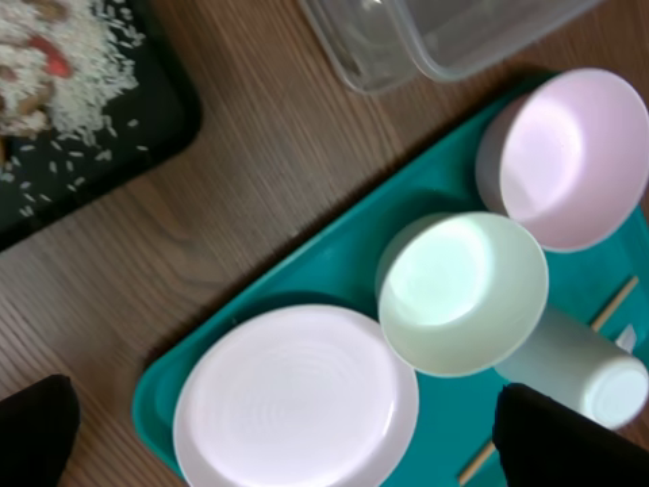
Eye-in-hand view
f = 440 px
Distance the end effector must still advance to draw level with the bowl located at <463, 275>?
[A] 42.6 cm
[B] 21.5 cm
[C] 10.9 cm
[D] 5.5 cm
[B] 21.5 cm

how much further forward from fingertips to the cup located at <567, 363>
[A] 12.1 cm
[B] 35.0 cm
[C] 24.6 cm
[D] 17.3 cm
[D] 17.3 cm

How far do I shift left or right to line up with the cup located at <567, 363>?
[A] right: 20.0 cm
[B] left: 20.0 cm
[A] right: 20.0 cm

Where's the bowl located at <463, 275> relative to the claw, left or right?
[A] left
[B] right
[B] right

